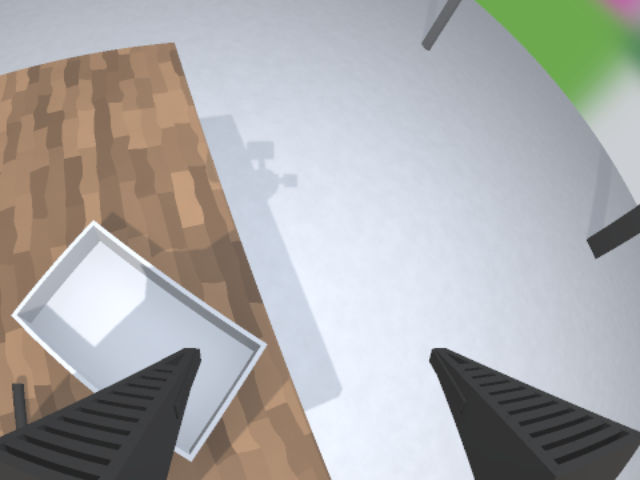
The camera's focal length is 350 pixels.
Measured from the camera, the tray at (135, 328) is 149 millimetres away.
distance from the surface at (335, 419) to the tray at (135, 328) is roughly 865 millimetres
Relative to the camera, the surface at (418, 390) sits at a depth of 1001 millimetres.
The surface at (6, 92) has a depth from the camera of 176 millimetres.
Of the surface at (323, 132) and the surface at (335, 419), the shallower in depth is the surface at (335, 419).
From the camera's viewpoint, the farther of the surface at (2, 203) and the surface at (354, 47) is the surface at (354, 47).
